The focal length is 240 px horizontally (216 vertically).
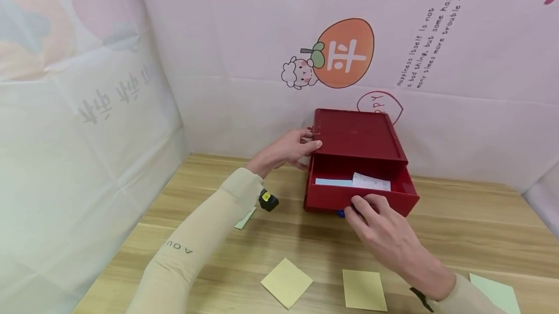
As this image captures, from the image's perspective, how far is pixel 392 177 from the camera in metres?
0.504

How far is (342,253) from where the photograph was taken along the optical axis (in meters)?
0.540

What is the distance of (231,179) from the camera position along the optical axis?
40.2 centimetres

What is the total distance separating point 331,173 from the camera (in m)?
0.510

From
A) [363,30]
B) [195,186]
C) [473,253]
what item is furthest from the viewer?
[195,186]

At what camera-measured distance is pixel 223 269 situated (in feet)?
1.662

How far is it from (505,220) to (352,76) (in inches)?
21.92

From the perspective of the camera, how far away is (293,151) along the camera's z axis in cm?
43.6

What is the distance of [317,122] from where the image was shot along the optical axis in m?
0.580

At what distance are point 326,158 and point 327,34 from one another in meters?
0.283

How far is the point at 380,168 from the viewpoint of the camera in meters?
0.497

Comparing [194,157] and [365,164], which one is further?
[194,157]

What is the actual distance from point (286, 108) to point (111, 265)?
0.559 metres

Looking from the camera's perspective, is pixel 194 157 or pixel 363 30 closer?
pixel 363 30

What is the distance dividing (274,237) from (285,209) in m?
0.087

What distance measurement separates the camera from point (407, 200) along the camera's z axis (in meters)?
0.414

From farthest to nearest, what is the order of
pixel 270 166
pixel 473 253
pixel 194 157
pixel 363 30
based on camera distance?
1. pixel 194 157
2. pixel 473 253
3. pixel 363 30
4. pixel 270 166

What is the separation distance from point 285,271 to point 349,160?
11.30 inches

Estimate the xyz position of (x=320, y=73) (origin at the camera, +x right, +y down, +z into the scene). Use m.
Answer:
(0.095, -0.215, 0.560)

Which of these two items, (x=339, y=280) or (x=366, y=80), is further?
(x=366, y=80)

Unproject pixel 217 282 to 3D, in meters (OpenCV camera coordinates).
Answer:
(-0.122, 0.277, 0.484)

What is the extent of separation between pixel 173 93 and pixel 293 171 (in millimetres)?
425

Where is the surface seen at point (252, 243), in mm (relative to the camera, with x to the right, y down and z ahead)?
(-63, 223, 560)
